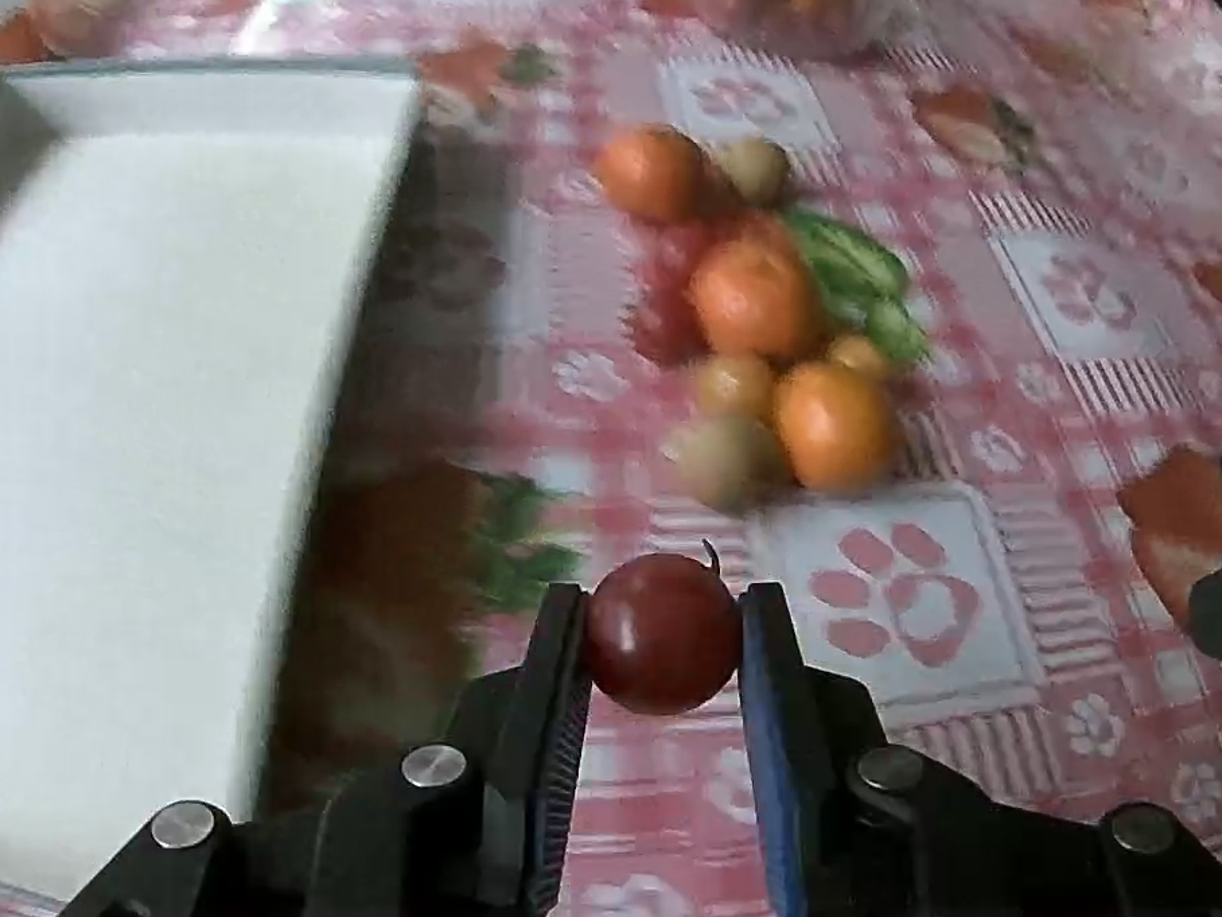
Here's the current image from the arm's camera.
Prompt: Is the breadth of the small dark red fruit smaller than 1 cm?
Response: No

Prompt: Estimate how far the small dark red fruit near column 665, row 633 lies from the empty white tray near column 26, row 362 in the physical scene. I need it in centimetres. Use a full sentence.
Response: The real-world distance between the empty white tray and the small dark red fruit is approximately 23.6 cm.

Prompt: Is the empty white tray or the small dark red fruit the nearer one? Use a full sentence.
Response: For the empty white tray versus the small dark red fruit, closer to the camera is the small dark red fruit.

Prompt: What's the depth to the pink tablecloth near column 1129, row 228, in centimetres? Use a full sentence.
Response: In this image, the depth of the pink tablecloth is roughly 36.4 cm.

